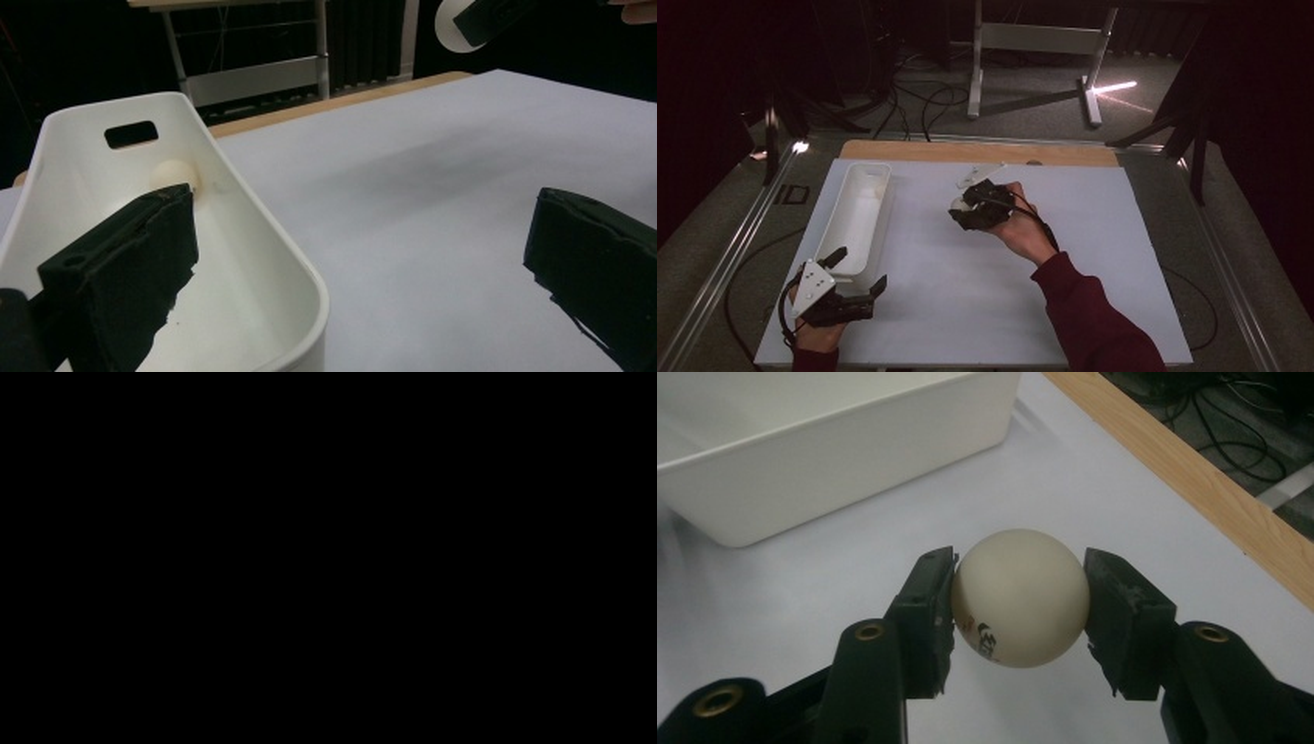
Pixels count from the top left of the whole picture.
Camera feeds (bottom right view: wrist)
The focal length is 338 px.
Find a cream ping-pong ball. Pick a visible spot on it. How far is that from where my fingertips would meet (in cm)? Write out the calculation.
Where the fingertips would meet: pixel (1011, 577), depth: about 11.2 cm
Cream ping-pong ball: pixel (1018, 598), depth: about 8.3 cm
Ahead = object depth - fingertip depth = 8.3 - 11.2 = -2.9 cm
Right of the fingertips: about -0.1 cm
Down from the fingertips: about 0.4 cm
Total distance = sqrt(ahead^2 + right^2 + down^2) = sqrt((-2.9)^2 + (-0.1)^2 + 0.4^2) = 2.9 cm
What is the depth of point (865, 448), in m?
0.24
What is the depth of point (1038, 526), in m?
0.30
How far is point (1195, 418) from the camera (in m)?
1.42
